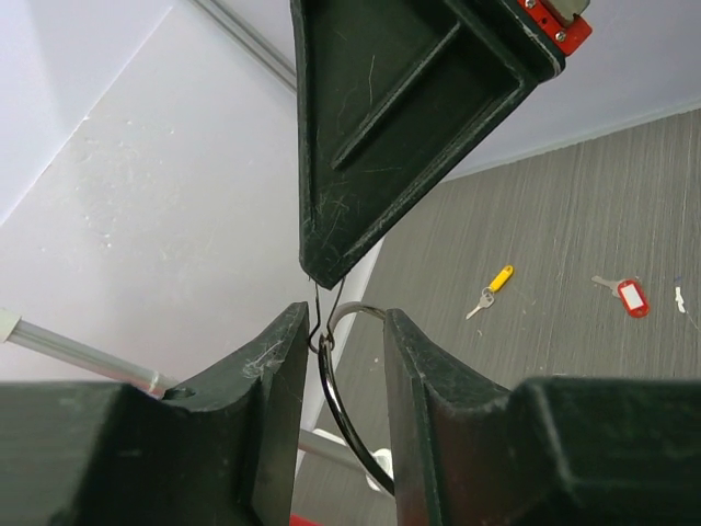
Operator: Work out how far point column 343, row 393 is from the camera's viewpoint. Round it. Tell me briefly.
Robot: Roughly 0.78 metres.
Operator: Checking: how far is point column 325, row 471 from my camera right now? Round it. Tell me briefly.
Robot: 0.71 metres or so.
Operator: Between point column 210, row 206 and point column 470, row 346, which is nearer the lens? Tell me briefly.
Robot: The closer one is point column 470, row 346.
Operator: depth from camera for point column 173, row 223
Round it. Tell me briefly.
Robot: Estimated at 0.70 metres.
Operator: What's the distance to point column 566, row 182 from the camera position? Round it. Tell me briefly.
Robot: 0.65 metres.
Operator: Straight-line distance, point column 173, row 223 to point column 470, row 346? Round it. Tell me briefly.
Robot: I'd say 0.51 metres.
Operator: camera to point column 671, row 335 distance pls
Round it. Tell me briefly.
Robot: Roughly 0.44 metres from the viewpoint.
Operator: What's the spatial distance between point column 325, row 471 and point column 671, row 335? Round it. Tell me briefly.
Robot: Approximately 0.54 metres.
